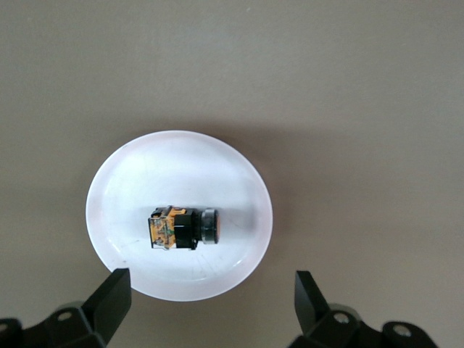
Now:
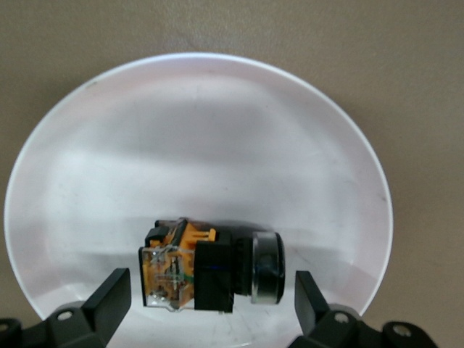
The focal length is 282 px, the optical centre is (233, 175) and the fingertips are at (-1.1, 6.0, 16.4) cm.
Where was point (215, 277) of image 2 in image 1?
[184, 231]
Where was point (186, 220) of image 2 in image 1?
[171, 206]
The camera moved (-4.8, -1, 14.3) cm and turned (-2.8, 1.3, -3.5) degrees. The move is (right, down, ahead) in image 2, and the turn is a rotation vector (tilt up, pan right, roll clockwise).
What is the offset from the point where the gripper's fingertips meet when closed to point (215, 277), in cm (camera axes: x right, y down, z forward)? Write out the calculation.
In image 1: (184, 231)
Lens distortion: small
Corrected for the turn = (184, 231) rotated by (2.8, -1.3, 3.5) degrees = (175, 214)
Shift in y = 214 - 277 = -63 px
Pixels from centre = 214 - 175 = 39 px
Depth = (focal length × move down - pixels from centre × move ahead) / shift = (282 × (-1) - 39 × 14.3) / (-63) = (-282 - 557.7) / (-63) = -839.7 / (-63) = 13.3 cm
Right of the camera = (x - centre x) × depth / focal length = (215 - 233) × 13.3 / 282 = -0.8 cm
Down from the camera = (y - centre y) × depth / focal length = (277 - 175) × 13.3 / 282 = 4.8 cm
From the fingertips = (right, down, depth) - fingertips = (-0.8, 4.8, 13.3) - (-1.1, 6.0, 16.4) = (0.3, -1.2, -3.1) cm
Would the fingertips close on that exact spot? maybe
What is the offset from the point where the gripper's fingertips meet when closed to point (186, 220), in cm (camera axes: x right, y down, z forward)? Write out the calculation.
In image 1: (171, 206)
Lens distortion: small
Corrected for the turn = (171, 206) rotated by (2.8, -1.3, 3.5) degrees = (163, 188)
Shift in y = 188 - 220 = -32 px
Pixels from centre = 188 - 175 = 13 px
Depth = (focal length × move down - pixels from centre × move ahead) / shift = (282 × (-1) - 13 × 14.3) / (-32) = (-282 - 185.9) / (-32) = -467.9 / (-32) = 14.6 cm
Right of the camera = (x - centre x) × depth / focal length = (186 - 233) × 14.6 / 282 = -2.4 cm
Down from the camera = (y - centre y) × depth / focal length = (220 - 175) × 14.6 / 282 = 2.3 cm
From the fingertips = (right, down, depth) - fingertips = (-2.4, 2.3, 14.6) - (-1.1, 6.0, 16.4) = (-1.3, -3.7, -1.8) cm
Would the fingertips close on that exact spot? no
